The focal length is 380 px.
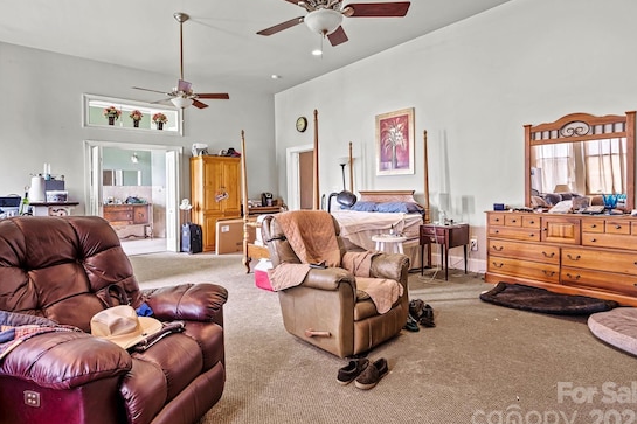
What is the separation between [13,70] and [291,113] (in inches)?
192

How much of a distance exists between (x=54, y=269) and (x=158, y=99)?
233 inches

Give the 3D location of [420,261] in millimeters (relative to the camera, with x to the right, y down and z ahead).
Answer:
(1401, 674, 5281)

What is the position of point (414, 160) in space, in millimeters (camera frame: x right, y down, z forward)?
(1464, -795, 5804)

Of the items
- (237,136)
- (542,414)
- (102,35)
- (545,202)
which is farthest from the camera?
(237,136)

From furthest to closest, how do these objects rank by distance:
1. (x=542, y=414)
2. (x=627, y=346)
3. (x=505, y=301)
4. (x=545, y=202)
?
(x=545, y=202)
(x=505, y=301)
(x=627, y=346)
(x=542, y=414)

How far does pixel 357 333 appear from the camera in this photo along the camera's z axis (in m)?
2.53

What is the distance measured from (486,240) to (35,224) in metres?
4.46

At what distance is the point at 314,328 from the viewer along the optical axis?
2655 mm

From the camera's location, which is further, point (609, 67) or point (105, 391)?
point (609, 67)

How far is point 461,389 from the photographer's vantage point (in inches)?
87.7

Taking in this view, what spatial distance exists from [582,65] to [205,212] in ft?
20.1

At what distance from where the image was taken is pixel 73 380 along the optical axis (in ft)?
3.87

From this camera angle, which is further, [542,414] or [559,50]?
[559,50]

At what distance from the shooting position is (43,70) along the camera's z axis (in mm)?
5688

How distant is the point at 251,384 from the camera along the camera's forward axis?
228cm

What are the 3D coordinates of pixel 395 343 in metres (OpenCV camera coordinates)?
(0.57, 0.98, 2.86)

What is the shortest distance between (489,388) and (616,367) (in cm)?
93

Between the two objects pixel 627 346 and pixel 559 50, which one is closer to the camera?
pixel 627 346

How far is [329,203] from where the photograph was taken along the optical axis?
6562 mm

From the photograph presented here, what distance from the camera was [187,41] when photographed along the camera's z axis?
5536mm

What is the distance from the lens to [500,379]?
92.7 inches

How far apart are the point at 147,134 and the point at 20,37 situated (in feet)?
7.52
